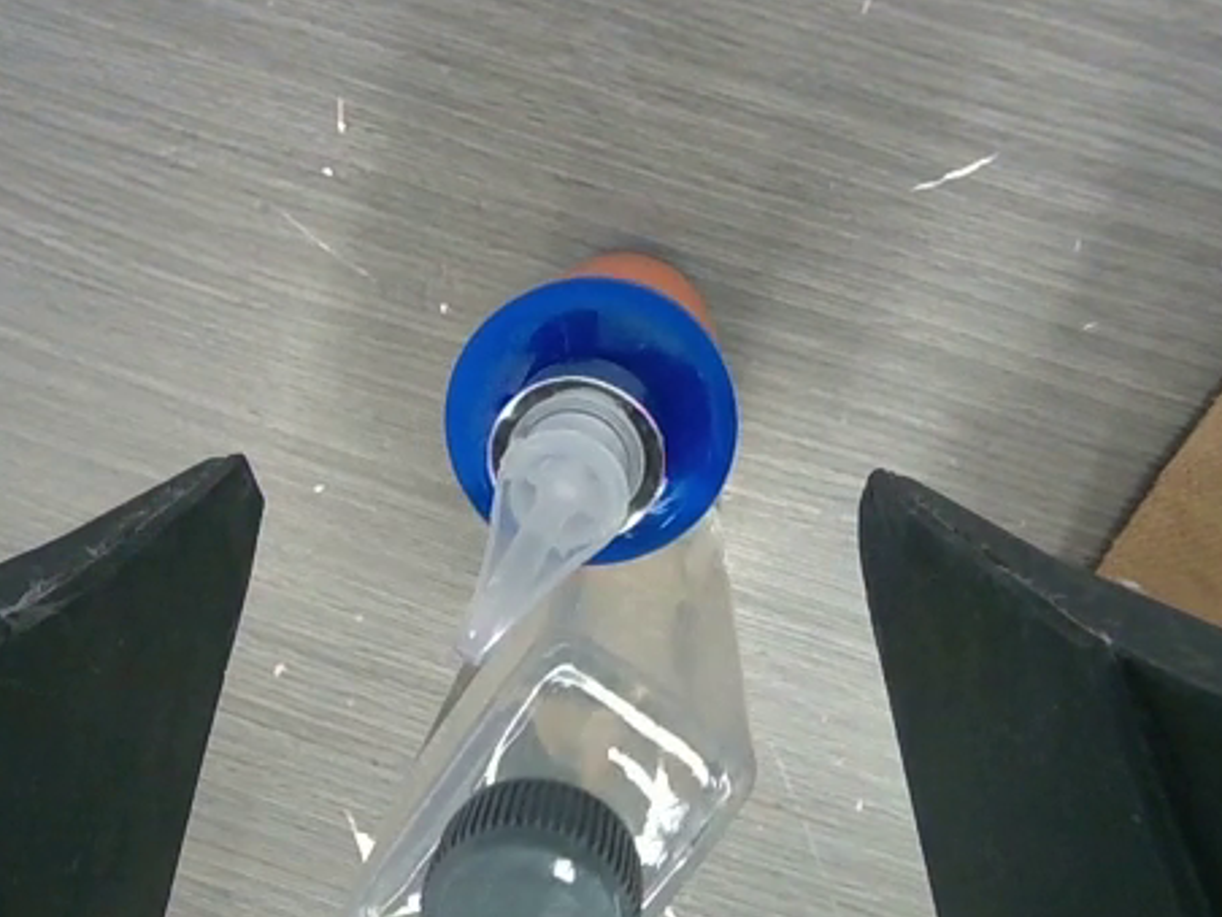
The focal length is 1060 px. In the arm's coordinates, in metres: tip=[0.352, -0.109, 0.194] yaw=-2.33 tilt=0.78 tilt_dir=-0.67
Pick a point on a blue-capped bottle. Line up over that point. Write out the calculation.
Blue-capped bottle: pixel (593, 426)
Spot straight below the gripper: (557, 483)
Error right in the image ≈ 0.004 m
Error up in the image ≈ 0.007 m
Image right, in the arm's axes = (cos(yaw), sin(yaw)) = (cos(-2.33), sin(-2.33)) = (-0.688, -0.725)
Image up, in the arm's axes = (-sin(yaw), cos(yaw)) = (0.725, -0.688)
Move = error right × image right + error up × image up = 0.004 × (-0.688, -0.725) + 0.007 × (0.725, -0.688) = (0.002, -0.008) m
Target = tip + move = (0.352, -0.109) + (0.002, -0.008) = (0.354, -0.117) m
Distance to move = √(0.002² + (-0.008)²) = 0.008 m
Lined up before moving (within 0.02 m)? 0.008 < 0.02, so yes
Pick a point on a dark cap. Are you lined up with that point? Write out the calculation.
Dark cap: pixel (531, 894)
Spot straight below the gripper: (557, 483)
Error right in the image ≈ -0.003 m
Error up in the image ≈ -0.065 m
Image right, in the arm's axes = (cos(yaw), sin(yaw)) = (cos(-2.33), sin(-2.33)) = (-0.688, -0.725)
Image up, in the arm's axes = (-sin(yaw), cos(yaw)) = (0.725, -0.688)
Move = error right × image right + error up × image up = -0.003 × (-0.688, -0.725) + (-0.065) × (0.725, -0.688) = (-0.045, 0.047) m
Target = tip + move = (0.352, -0.109) + (-0.045, 0.047) = (0.307, -0.062) m
Distance to move = √((-0.045)² + 0.047²) = 0.065 m
Lined up (within 0.02 m)? 0.065 ≥ 0.02, so no
